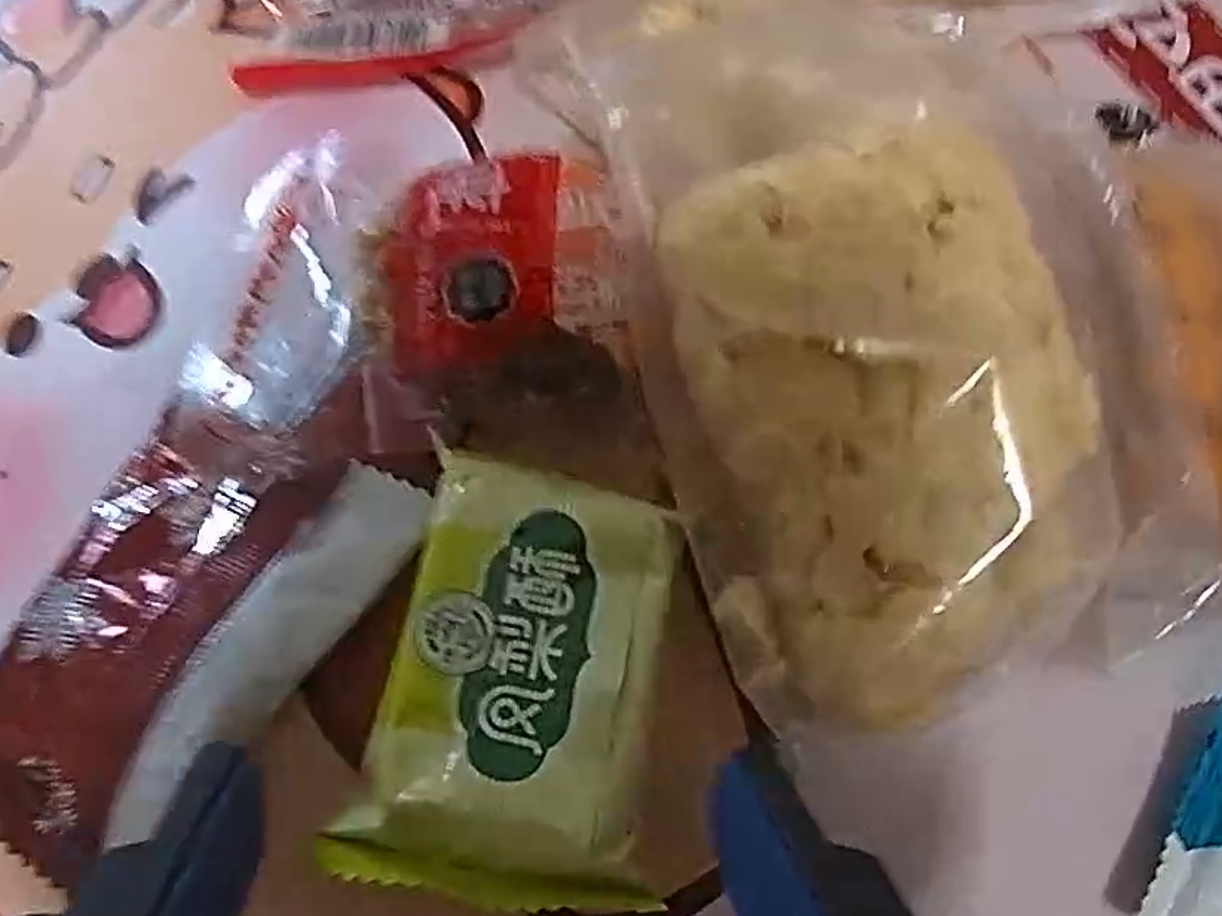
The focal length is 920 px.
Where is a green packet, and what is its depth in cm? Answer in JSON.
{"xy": [520, 697], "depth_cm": 12.2}
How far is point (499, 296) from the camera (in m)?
0.13
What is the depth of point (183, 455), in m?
0.15
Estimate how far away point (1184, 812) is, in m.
0.12
